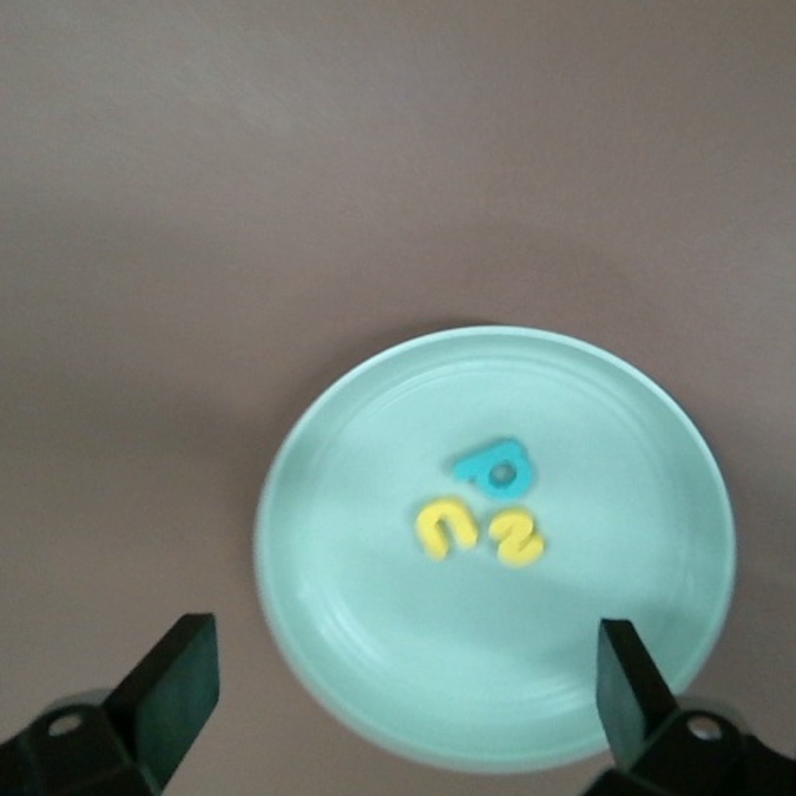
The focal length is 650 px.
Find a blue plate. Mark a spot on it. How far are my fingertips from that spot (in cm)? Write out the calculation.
Where the fingertips would meet: at (413, 633), depth ≈ 16.4 cm
Blue plate: at (457, 661), depth ≈ 30.3 cm
Ahead = object depth − fingertip depth = 30.3 − 16.4 = 13.9 cm
Right of the fingertips ≈ 1.2 cm
Down from the fingertips ≈ 6.4 cm
Distance = √(ahead² + right² + down²) = √(13.9² + 1.2² + 6.4²) = 15.3 cm
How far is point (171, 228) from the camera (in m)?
0.28
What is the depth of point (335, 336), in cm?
28.2
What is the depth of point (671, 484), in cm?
27.2
